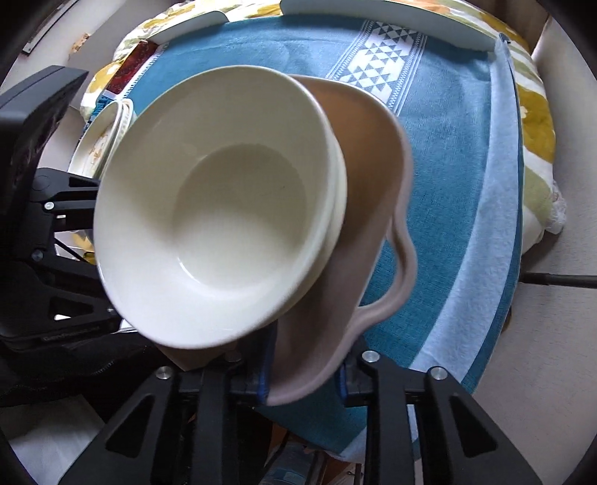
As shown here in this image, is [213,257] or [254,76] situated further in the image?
[213,257]

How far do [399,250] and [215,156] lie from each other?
0.111 meters

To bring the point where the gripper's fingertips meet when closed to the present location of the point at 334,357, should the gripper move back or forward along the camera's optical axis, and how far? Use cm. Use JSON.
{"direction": "back", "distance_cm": 5.6}

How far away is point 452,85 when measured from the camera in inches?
4.70

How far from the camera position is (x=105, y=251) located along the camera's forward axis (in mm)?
75

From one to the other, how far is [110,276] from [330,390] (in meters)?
0.136

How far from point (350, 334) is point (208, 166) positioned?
11.6cm

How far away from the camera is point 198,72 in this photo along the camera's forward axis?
19.7 cm

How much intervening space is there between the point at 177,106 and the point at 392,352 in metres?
0.178

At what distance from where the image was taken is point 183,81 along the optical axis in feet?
0.235

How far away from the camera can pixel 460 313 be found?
101 millimetres

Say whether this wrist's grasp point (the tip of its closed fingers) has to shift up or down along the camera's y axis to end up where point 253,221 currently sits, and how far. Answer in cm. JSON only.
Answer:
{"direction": "up", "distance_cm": 5.4}

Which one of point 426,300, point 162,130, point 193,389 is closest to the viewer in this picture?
point 193,389

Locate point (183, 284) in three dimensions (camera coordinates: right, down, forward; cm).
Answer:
(-5.7, 1.5, 10.3)

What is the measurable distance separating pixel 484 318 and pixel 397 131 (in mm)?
94

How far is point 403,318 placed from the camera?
0.396 ft

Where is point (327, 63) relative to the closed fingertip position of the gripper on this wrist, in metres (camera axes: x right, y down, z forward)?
(0.024, -0.208, 0.022)

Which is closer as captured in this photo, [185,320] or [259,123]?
[185,320]

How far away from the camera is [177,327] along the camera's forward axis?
0.071m

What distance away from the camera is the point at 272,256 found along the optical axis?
0.367 feet

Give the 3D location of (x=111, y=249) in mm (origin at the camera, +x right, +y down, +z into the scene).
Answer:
(-85, -2, 78)

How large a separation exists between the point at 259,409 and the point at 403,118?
23.2 cm

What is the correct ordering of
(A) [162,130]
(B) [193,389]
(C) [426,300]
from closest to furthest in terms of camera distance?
(B) [193,389] < (A) [162,130] < (C) [426,300]

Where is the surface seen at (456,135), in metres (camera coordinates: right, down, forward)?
(0.113, -0.084, 0.119)

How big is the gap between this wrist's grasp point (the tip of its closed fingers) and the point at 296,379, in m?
0.052

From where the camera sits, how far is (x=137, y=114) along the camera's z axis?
22.3cm

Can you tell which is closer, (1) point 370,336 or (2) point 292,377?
(2) point 292,377
